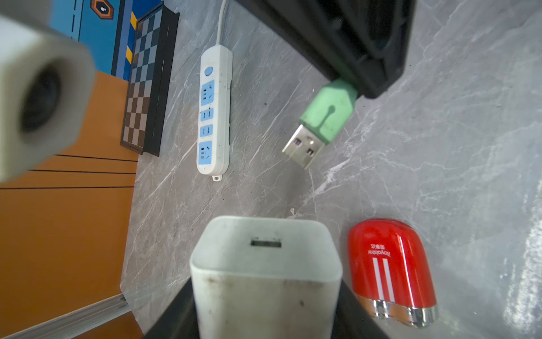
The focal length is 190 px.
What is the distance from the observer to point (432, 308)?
131 mm

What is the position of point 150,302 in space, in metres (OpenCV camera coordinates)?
(-0.265, 0.294, 0.437)

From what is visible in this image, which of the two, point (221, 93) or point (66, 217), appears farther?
point (66, 217)

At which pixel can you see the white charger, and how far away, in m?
(266, 254), 0.070 m

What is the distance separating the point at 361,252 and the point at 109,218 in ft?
2.113

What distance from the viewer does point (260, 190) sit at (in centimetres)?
26.1

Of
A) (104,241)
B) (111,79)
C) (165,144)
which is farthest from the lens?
(104,241)

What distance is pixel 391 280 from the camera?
140mm

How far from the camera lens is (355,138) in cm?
19.2

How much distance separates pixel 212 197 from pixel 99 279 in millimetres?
505

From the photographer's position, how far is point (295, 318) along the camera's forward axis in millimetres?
66

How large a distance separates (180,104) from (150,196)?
227 millimetres

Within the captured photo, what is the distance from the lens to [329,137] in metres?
0.070

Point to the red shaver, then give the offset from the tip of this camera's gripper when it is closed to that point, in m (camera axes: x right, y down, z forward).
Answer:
[387, 264], offset (0.092, 0.019, 0.047)

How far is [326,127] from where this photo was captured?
0.227ft

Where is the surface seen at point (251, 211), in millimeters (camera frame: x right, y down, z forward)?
(-21, 59, 270)

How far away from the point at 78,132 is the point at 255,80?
0.811ft

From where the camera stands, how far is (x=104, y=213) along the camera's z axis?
52.2 centimetres
